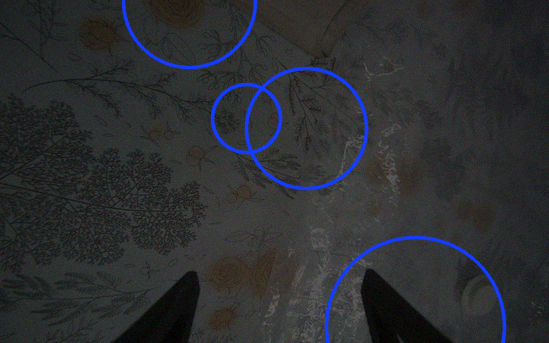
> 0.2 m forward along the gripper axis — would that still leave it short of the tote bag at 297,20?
No.
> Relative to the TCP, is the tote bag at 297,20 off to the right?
Yes.
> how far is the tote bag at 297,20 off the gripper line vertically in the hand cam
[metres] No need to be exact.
Up by 0.12 m.
